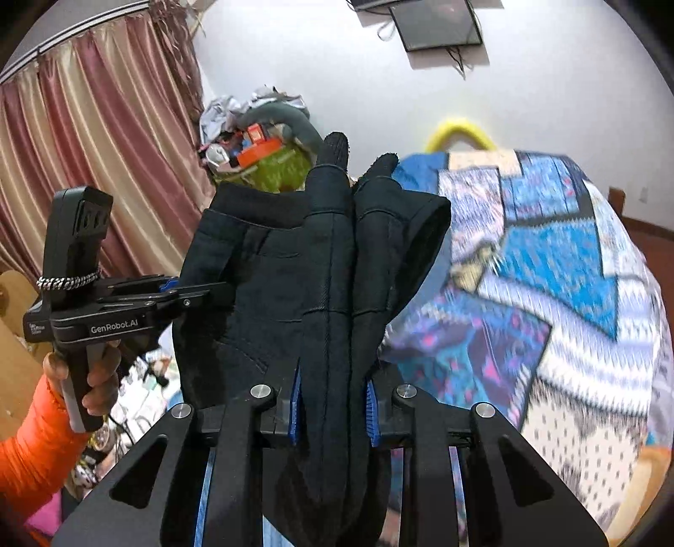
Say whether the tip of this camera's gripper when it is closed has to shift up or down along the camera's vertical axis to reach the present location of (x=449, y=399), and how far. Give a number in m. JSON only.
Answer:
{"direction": "down", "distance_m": 0.090}

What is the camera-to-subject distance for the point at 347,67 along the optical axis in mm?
1099

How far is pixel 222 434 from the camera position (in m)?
0.056

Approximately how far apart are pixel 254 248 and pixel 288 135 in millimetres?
1516

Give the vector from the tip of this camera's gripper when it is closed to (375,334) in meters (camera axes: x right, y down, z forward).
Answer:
(0.015, -0.017, -0.039)

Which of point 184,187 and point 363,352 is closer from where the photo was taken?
point 363,352

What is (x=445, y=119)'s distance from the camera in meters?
1.094

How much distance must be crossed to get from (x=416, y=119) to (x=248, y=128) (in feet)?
3.183

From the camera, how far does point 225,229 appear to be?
185 millimetres

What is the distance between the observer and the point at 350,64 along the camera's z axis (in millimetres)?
1083

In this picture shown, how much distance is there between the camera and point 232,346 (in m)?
0.189

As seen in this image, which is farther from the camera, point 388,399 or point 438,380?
point 438,380

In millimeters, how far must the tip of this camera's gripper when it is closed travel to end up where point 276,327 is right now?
66

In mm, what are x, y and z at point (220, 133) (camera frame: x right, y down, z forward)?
(-783, -1050, 1556)

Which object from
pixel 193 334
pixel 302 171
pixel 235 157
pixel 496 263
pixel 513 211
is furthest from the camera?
pixel 302 171

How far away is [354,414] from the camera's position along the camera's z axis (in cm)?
8.1

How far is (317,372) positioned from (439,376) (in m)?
0.228

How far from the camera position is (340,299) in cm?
9.1

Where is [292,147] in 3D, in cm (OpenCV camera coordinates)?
(-23.7, -84.2, 151.7)

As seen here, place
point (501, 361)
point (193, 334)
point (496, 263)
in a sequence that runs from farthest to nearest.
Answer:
point (496, 263) > point (501, 361) > point (193, 334)

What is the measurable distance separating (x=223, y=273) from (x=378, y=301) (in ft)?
0.466

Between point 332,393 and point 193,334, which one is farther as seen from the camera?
point 193,334

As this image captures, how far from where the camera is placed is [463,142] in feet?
3.670

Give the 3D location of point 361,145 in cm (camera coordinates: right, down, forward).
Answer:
(20.2, -82.6, 146.2)

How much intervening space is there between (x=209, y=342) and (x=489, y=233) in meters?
0.529

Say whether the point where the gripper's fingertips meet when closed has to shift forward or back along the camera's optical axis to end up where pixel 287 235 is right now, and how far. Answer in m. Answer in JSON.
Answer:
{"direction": "forward", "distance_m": 0.071}

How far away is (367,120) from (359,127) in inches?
2.91
